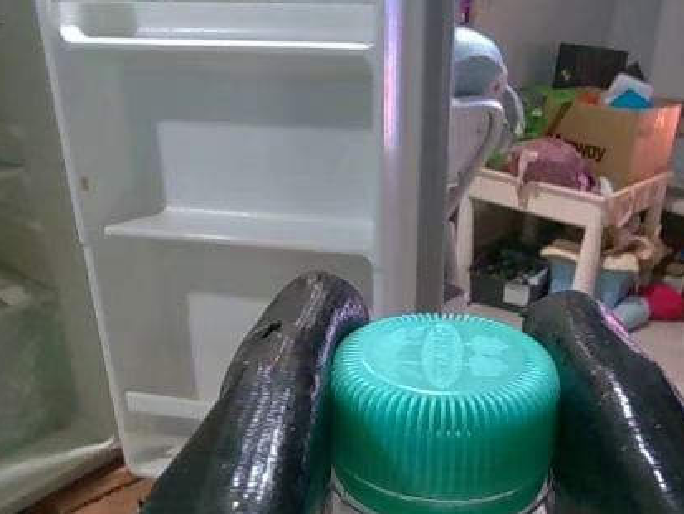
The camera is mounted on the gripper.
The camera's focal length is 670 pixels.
nearer the camera, pixel (141, 304) or the green cap at pixel (439, 423): the green cap at pixel (439, 423)
nearer the camera, pixel (14, 281) or pixel (381, 476): pixel (381, 476)
nearer the camera, pixel (605, 383) or pixel (245, 43): pixel (605, 383)
pixel (67, 415) distance from lens: 102.6 cm
pixel (500, 128) depth value: 105.8 cm
pixel (141, 304) → the green cap at pixel (439, 423) length: 80.4 cm
